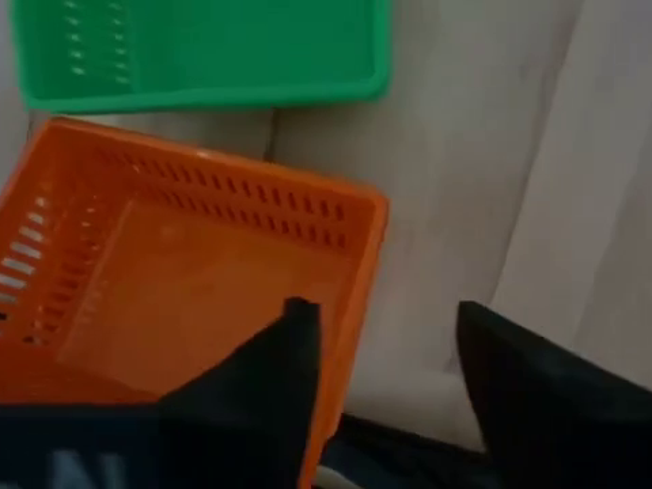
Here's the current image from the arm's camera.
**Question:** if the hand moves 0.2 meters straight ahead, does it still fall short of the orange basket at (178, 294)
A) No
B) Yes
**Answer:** A

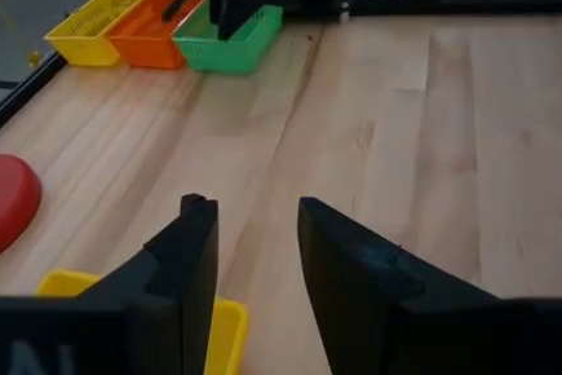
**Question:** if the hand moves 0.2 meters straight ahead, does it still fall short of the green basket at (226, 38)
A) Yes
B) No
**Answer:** A

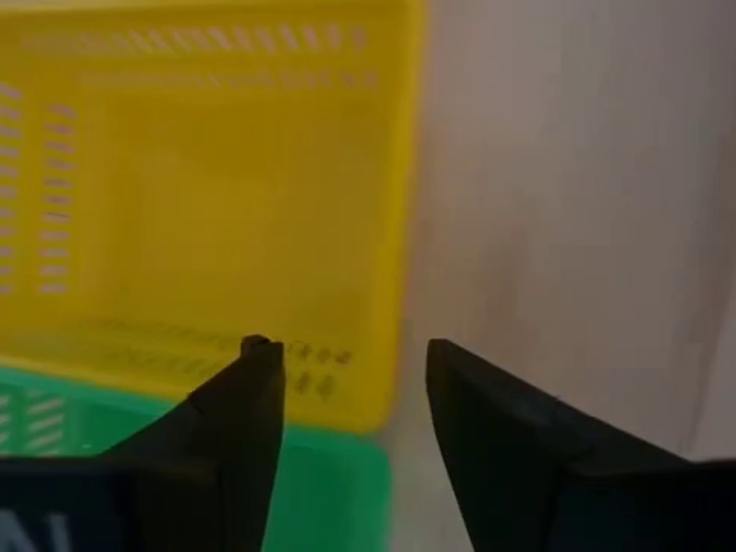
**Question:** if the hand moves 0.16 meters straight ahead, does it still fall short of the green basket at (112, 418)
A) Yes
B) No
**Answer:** B

